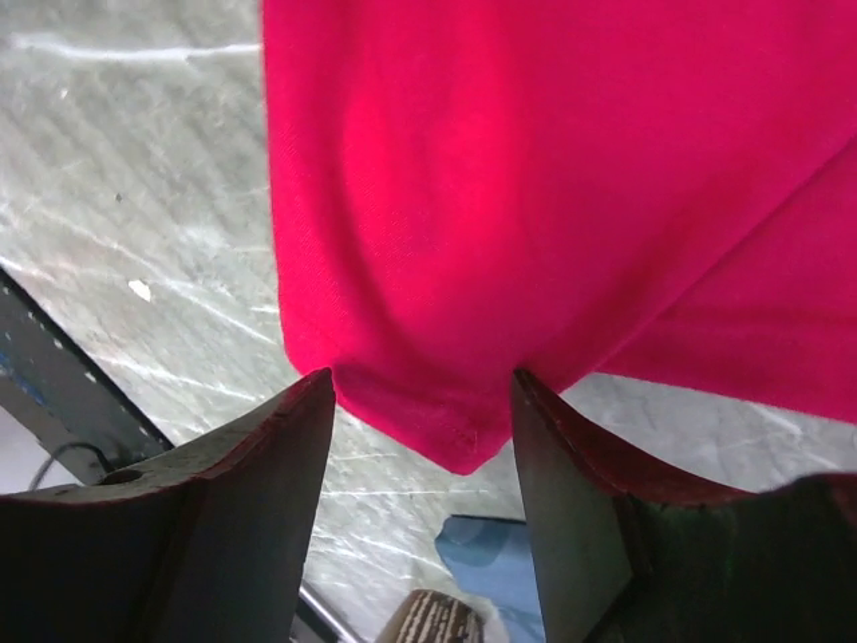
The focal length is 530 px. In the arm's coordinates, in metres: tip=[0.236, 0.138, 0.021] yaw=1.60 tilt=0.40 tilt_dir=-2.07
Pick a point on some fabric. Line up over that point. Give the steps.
Fabric: at (560, 188)
Where the gripper would land: (427, 371)
Gap right in the image ≈ 0.031 m
Gap up in the image ≈ 0.060 m
Image right, in the arm's axes = (cos(yaw), sin(yaw)) = (cos(1.60), sin(1.60)) = (-0.029, 1.000)
Image up, in the arm's axes = (-sin(yaw), cos(yaw)) = (-1.000, -0.029)
Move = gap right · image right + gap up · image up = 0.031 · (-0.029, 1.000) + 0.060 · (-1.000, -0.029) = (-0.061, 0.029) m
New position = tip + move = (0.236, 0.138) + (-0.061, 0.029) = (0.175, 0.167) m
Distance to move = √((-0.061)² + 0.029²) = 0.068 m
Lined up already (within 0.02 m)? 0.068 ≥ 0.02, so no
